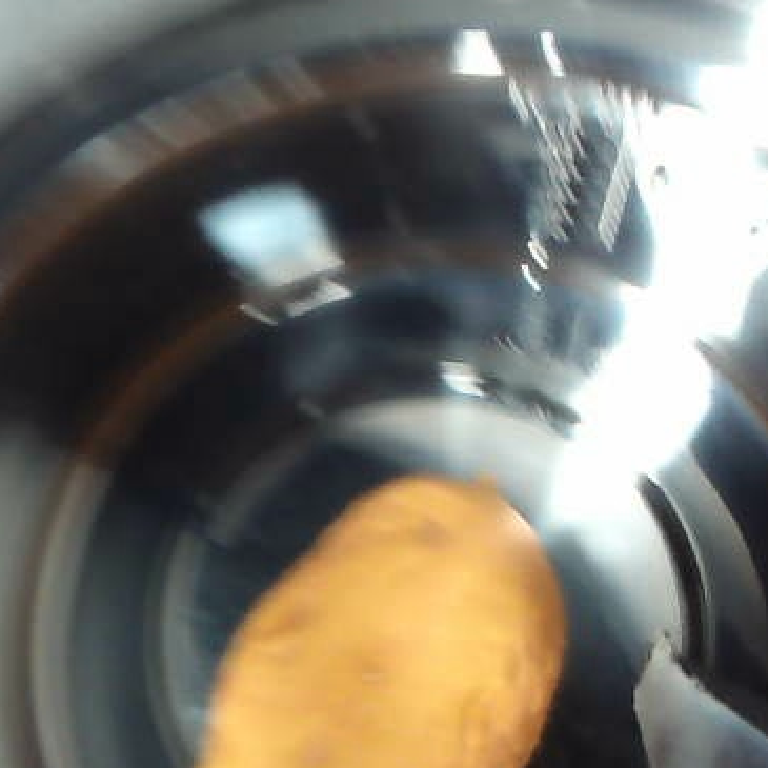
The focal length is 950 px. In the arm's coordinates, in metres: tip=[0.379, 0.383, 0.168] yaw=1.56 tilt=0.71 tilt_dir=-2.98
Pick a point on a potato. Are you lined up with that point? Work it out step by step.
Potato: at (386, 686)
Going straight down, the gripper lands at: (339, 697)
Offset right in the picture ≈ 0.009 m
Offset up in the picture ≈ 0.002 m
Picture right, in the arm's axes = (cos(yaw), sin(yaw)) = (cos(1.56), sin(1.56)) = (0.011, 1.000)
Picture up, in the arm's axes = (-sin(yaw), cos(yaw)) = (-1.000, 0.011)
Move = offset right × picture right + offset up × picture up = 0.009 × (0.011, 1.000) + 0.002 × (-1.000, 0.011) = (-0.002, 0.009) m
Target = tip + move = (0.379, 0.383) + (-0.002, 0.009) = (0.377, 0.392) m
Distance to move = √((-0.002)² + 0.009²) = 0.009 m
Lined up (within 0.02 m)? 0.009 < 0.02, so yes
